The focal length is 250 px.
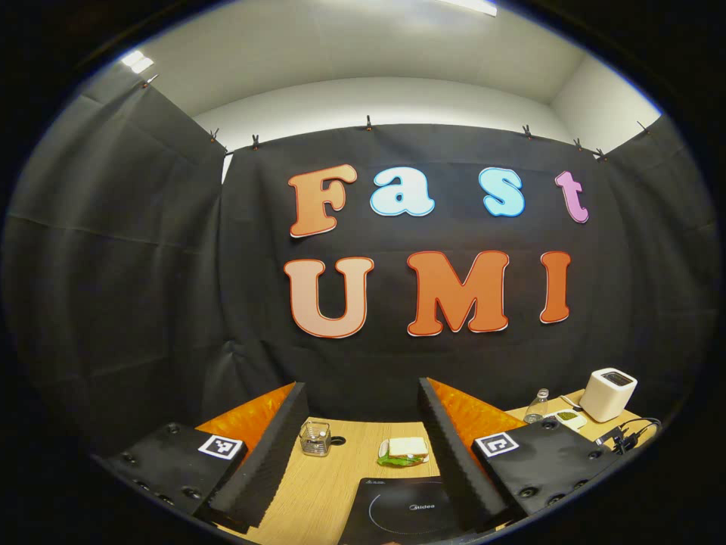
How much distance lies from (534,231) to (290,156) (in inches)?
39.14

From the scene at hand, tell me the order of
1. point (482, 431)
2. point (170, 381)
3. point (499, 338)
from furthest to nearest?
1. point (499, 338)
2. point (170, 381)
3. point (482, 431)

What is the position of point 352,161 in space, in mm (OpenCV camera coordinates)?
(-38, -471, 808)

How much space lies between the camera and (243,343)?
2.324ft

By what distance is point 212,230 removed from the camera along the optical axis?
0.72 m

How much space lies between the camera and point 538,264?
66.6 centimetres

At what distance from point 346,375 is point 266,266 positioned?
19.44 inches

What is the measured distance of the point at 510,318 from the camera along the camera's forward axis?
66.4cm

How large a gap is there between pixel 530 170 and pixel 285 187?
38.92 inches

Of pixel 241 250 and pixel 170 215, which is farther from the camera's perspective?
pixel 241 250

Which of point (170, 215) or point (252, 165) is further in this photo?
point (252, 165)

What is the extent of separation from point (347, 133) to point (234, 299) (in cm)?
86.2

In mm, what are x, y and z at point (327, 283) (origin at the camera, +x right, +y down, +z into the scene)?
(-110, 39, 742)

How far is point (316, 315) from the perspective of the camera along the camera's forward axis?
73.7 cm

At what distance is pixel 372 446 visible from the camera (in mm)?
480

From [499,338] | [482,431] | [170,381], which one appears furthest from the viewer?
[499,338]

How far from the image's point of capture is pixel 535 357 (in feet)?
2.08

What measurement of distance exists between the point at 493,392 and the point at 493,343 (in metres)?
0.21

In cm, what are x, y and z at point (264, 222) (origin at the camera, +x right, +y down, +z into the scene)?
(-35.6, -20.8, 79.9)

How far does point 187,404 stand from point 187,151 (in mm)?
930

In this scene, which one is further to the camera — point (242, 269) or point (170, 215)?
point (242, 269)

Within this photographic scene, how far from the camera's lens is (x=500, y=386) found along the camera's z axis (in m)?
0.64

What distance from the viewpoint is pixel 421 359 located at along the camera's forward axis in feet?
2.26
